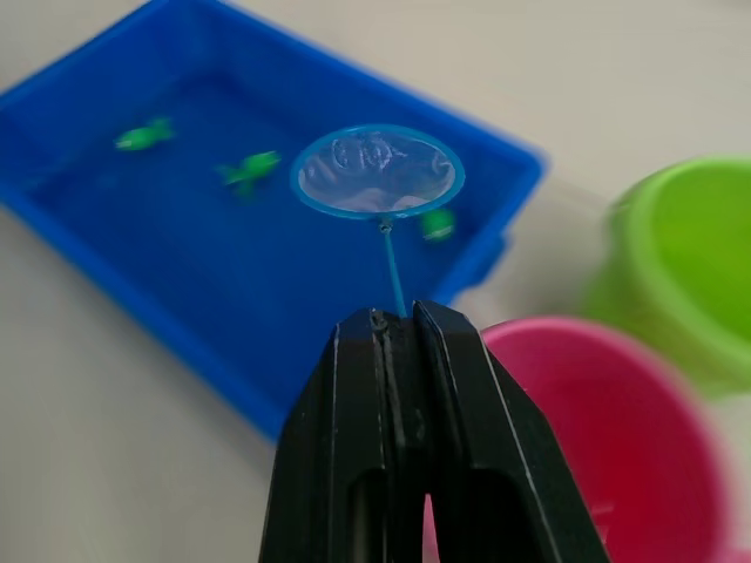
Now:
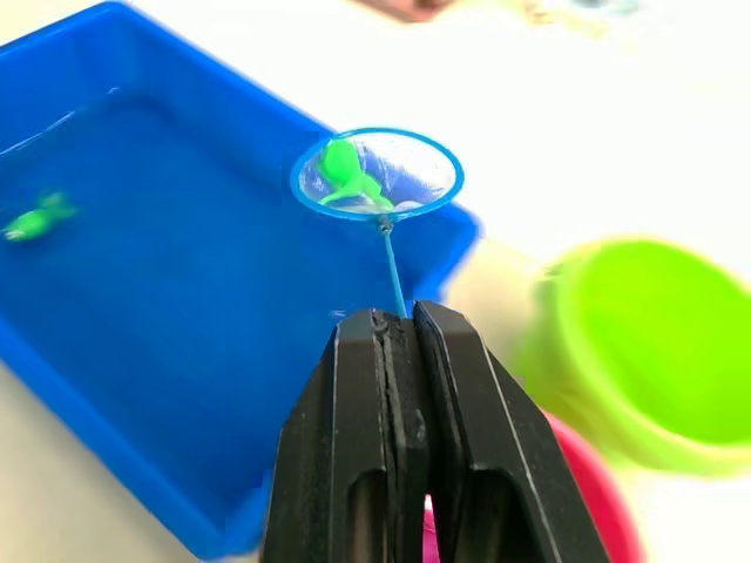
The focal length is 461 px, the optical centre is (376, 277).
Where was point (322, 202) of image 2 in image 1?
moved
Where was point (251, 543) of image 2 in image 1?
hidden
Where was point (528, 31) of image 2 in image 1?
out of view
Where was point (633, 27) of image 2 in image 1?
out of view
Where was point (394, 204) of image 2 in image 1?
moved
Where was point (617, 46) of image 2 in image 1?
out of view
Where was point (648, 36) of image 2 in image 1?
out of view
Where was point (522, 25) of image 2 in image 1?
out of view
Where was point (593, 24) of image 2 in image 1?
out of view
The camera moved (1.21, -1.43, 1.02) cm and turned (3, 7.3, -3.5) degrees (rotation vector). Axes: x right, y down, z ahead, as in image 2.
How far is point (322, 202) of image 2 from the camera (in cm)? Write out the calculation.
Match in image 1: it moved, so can't triangulate
Estimated depth: about 19.1 cm
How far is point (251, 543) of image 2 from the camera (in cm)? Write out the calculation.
Match in image 1: hidden, so can't triangulate
Estimated depth: about 15.0 cm
